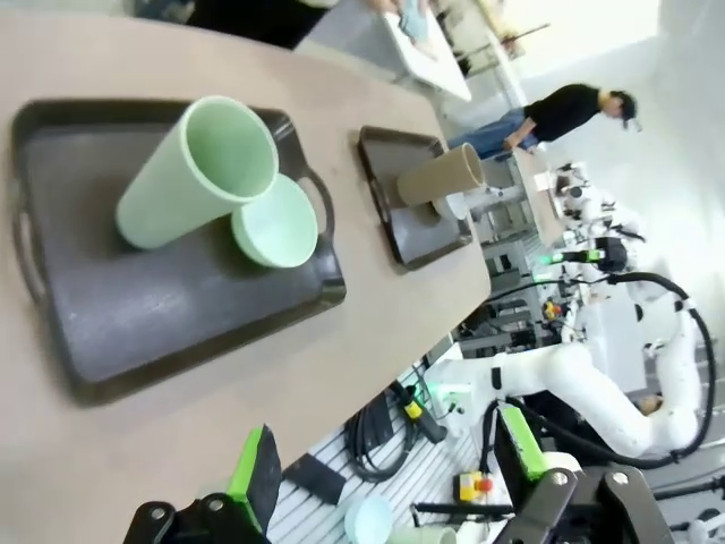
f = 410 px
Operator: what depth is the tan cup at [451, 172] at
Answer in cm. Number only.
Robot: 72.4
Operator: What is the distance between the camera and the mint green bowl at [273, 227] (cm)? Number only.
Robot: 46.1
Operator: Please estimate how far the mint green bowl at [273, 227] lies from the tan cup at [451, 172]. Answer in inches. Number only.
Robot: 15.6
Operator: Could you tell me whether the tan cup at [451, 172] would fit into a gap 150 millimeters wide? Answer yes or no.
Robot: Yes
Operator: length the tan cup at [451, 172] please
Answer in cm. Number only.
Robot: 17.7
